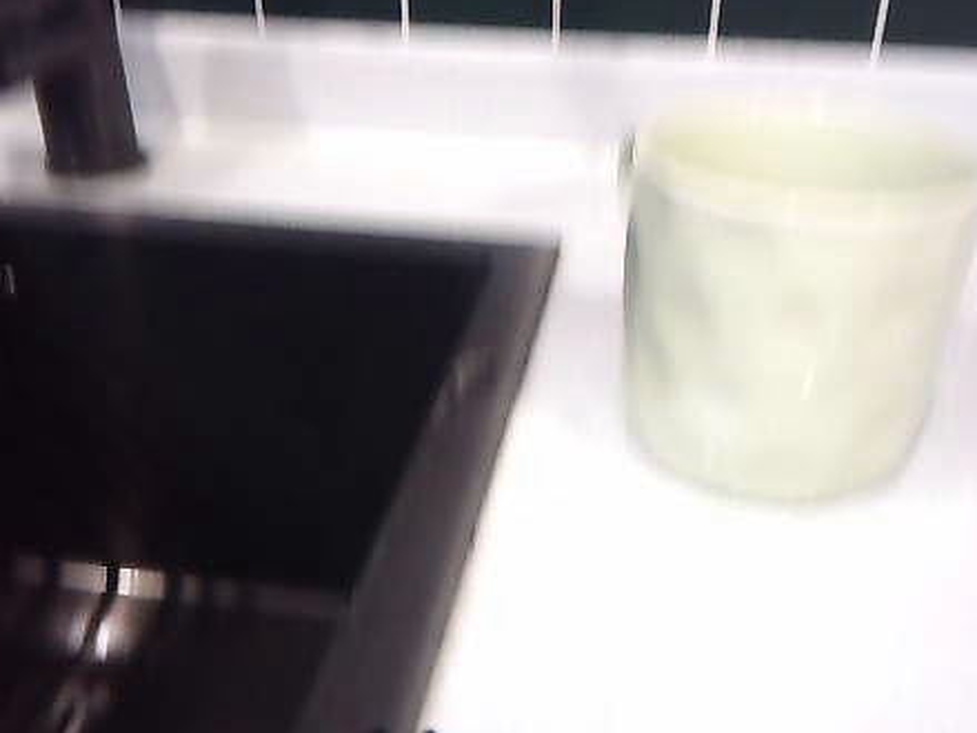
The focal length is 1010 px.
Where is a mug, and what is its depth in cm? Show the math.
Position in the image: (796, 300)
Edges: (625, 297), (962, 297)
Span in pixels = 962 - 625 = 337 px
Real span ≈ 8.6 cm
Distance = focal length × real span / span in pixels = 1010 × 8.6 / 337 = 25.8 cm
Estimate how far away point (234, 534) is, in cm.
50.6
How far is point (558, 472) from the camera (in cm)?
29.5
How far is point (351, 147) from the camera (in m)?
0.533
